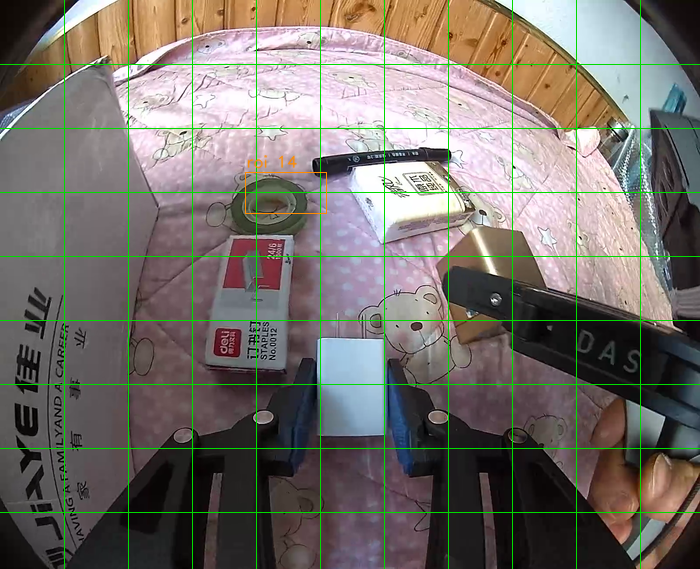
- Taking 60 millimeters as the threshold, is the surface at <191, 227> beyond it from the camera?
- Yes.
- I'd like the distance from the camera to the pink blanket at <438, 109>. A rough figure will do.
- The pink blanket at <438, 109> sits about 289 millimeters away.
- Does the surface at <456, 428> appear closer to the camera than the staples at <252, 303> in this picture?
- Yes.
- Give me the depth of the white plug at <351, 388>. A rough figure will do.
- Estimated at 106 millimeters.
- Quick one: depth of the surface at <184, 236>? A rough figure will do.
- That's 143 millimeters.
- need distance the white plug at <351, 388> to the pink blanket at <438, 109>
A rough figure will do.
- My estimate is 367 millimeters.
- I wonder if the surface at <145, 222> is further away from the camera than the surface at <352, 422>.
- Yes.
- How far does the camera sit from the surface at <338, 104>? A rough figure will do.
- Somewhere near 233 millimeters.
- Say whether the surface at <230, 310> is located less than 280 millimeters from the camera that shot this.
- Yes.
